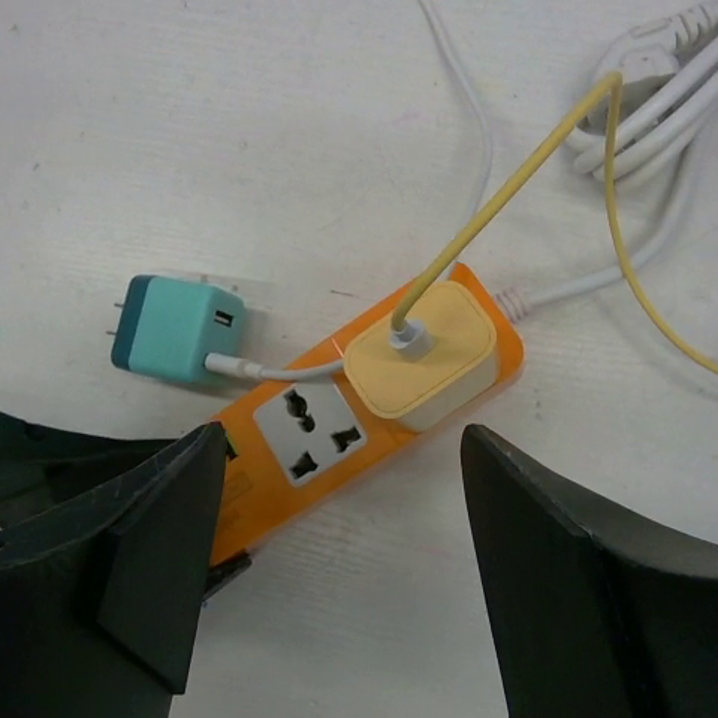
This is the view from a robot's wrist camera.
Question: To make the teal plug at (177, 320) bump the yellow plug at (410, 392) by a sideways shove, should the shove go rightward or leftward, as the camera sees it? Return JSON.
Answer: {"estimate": "rightward"}

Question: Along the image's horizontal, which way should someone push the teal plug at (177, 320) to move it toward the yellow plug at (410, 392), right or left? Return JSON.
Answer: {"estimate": "right"}

